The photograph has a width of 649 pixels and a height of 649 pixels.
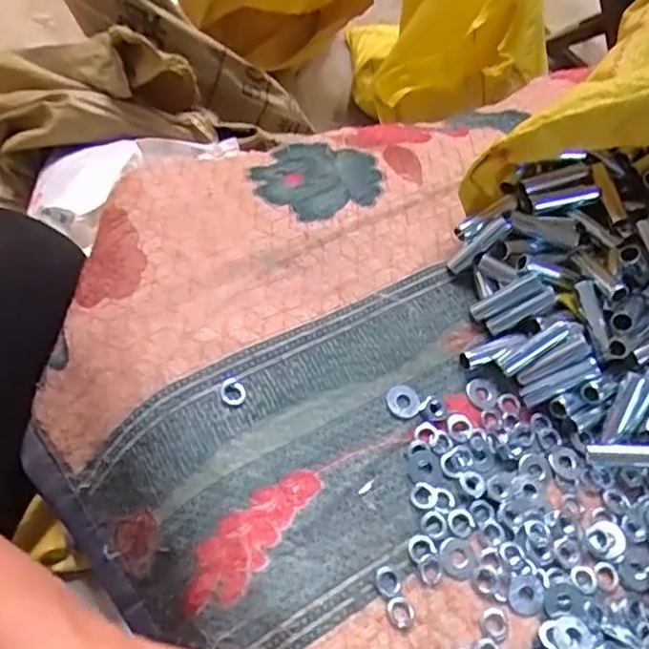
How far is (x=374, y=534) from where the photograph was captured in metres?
0.307

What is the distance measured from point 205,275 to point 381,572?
18.2 cm

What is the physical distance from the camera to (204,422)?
1.030 feet

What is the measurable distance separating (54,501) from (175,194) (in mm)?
193

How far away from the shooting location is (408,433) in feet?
1.102

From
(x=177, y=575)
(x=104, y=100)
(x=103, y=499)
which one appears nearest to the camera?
(x=177, y=575)

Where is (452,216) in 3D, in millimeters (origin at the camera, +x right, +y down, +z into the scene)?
(84, -71, 411)

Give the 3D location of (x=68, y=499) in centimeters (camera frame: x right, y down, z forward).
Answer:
(-14.0, 9.6, 34.3)

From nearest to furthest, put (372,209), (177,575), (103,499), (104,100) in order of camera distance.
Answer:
1. (177,575)
2. (103,499)
3. (372,209)
4. (104,100)

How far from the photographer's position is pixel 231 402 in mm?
320

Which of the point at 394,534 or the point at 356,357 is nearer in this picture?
the point at 394,534

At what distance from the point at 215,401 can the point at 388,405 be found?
9.4cm

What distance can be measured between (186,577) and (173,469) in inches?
2.01

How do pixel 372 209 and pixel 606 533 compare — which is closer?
pixel 606 533

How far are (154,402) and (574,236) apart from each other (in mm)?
268

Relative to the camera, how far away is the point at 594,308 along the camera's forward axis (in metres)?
0.361

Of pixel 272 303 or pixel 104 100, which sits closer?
pixel 272 303

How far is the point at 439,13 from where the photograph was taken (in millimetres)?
963

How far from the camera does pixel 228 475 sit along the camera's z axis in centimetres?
30.4

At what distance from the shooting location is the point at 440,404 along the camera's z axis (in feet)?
1.132

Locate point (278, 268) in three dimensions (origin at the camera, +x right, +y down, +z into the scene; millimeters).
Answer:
(-27, -33, 366)

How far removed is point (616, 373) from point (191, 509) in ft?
0.774

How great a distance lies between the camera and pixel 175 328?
0.335 m
